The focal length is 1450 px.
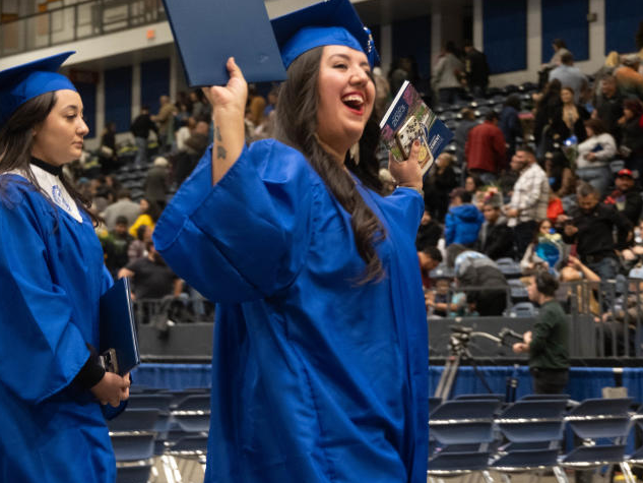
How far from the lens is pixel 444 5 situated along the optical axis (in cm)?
2980

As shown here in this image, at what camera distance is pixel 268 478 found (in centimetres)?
304

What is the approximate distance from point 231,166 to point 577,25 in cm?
2479

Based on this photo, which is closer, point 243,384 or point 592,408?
point 243,384

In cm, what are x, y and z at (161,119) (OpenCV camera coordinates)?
(-331, -252, 3039)

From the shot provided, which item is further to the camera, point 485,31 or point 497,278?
point 485,31

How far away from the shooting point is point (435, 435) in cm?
943

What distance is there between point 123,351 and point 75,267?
0.30 m

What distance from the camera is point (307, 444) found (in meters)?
2.98

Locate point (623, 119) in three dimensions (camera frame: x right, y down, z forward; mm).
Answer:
(3989, -1615, 19020)

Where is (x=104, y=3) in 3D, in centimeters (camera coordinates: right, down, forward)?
(-521, -572, 3548)

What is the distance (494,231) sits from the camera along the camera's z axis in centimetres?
1766

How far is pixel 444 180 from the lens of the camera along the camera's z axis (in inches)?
801

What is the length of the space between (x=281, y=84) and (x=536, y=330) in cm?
1012

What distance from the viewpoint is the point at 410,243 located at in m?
3.36

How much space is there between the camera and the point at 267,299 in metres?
3.08

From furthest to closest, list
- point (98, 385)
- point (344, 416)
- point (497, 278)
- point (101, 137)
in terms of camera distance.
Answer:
1. point (101, 137)
2. point (497, 278)
3. point (98, 385)
4. point (344, 416)

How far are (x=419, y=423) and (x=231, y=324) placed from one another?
1.53 ft

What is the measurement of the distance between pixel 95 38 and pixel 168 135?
6.25 metres

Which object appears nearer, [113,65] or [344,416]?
[344,416]

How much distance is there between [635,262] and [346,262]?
12.7 meters

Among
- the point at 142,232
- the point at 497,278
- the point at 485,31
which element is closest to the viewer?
the point at 497,278

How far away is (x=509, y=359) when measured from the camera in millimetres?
15256
